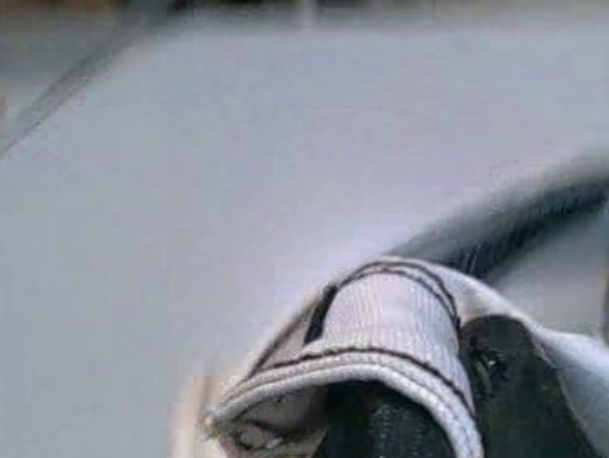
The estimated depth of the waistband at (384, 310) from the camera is 79 millimeters.
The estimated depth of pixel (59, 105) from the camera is 711 millimeters.
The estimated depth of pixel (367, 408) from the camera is 65 millimeters.
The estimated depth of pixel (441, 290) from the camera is 91 millimeters.
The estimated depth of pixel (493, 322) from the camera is 84 millimeters.
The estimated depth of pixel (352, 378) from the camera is 70 millimeters.
